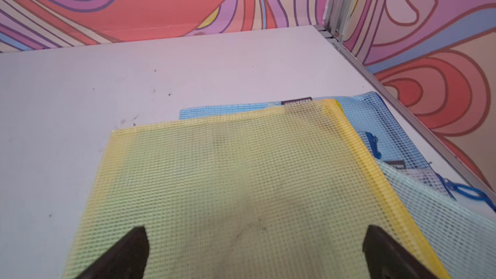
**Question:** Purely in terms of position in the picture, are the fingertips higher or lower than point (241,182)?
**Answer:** Lower

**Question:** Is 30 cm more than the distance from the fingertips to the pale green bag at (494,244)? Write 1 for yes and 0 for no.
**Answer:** 1

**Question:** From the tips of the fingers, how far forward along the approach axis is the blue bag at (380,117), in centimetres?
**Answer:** 17.5 cm

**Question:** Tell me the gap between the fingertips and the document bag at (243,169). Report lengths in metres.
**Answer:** 0.119 m

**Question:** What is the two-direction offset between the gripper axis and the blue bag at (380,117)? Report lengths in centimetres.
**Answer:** Right 13.6 cm and down 3.9 cm

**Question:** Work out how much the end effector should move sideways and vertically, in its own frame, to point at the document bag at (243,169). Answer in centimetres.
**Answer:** Left 2.1 cm and down 5.3 cm

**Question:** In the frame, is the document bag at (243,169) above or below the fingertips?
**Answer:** Above

